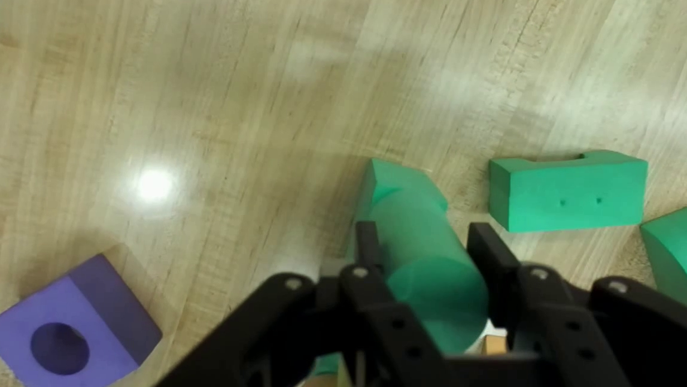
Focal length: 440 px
Q1. what's the gap in depth from the green cylinder near column 438, row 286 to the surface at column 669, row 280
[centimeters]
A1. ~13.7 cm

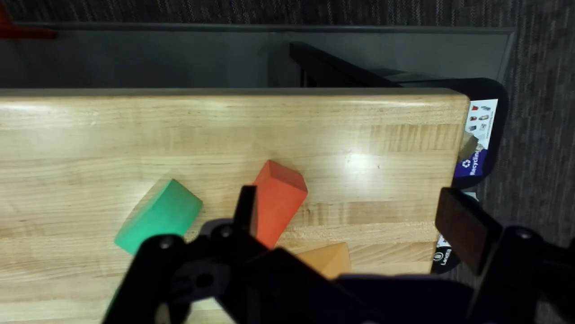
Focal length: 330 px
Q2. what's the gap in depth from the red block near column 280, row 198 to the yellow-orange wedge near column 330, row 258
[centimeters]
A2. ~7.5 cm

